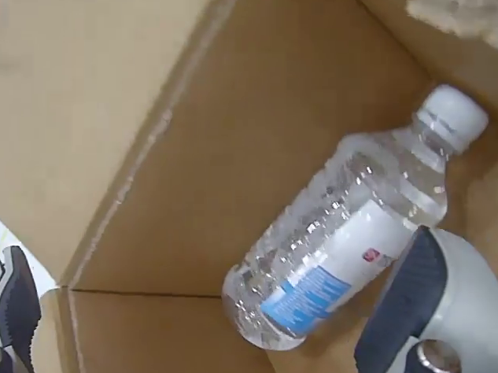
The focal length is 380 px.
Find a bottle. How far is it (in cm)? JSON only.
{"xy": [358, 213], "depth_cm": 19.9}
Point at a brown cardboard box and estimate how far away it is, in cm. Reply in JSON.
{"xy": [187, 38], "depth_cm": 17.0}
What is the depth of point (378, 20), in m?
0.188
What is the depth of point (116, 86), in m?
0.195
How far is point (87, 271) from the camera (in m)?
0.240
